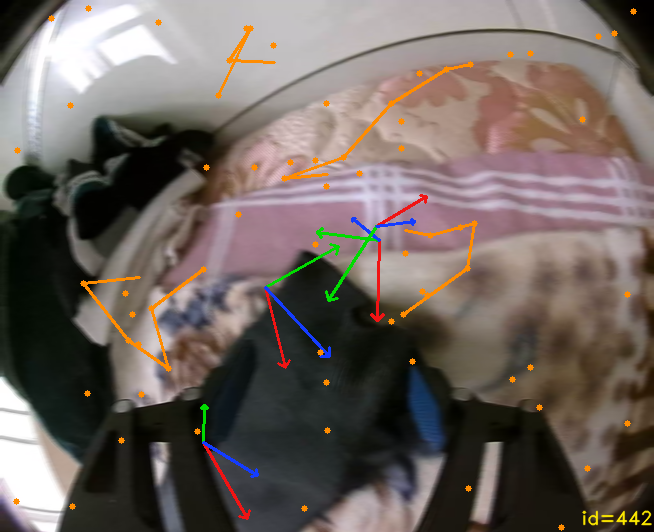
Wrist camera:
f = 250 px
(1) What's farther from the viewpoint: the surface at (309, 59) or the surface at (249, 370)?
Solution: The surface at (309, 59)
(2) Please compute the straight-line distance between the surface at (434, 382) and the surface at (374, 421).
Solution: 0.034 m
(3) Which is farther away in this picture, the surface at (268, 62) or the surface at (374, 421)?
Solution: The surface at (268, 62)
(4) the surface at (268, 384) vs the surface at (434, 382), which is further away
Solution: The surface at (268, 384)
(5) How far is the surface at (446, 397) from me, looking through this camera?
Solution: 0.068 m
